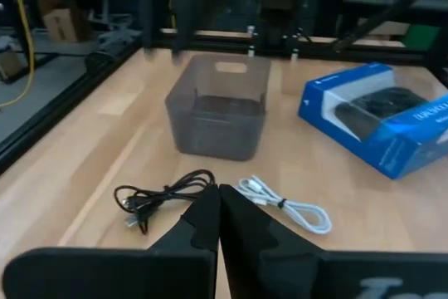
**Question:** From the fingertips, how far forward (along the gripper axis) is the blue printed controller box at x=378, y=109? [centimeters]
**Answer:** 28.6 centimeters.

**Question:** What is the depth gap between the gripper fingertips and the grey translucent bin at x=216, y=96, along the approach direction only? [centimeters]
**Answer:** 43.0 centimeters.

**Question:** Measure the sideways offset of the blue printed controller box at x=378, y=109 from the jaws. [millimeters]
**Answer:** 257 millimeters right.

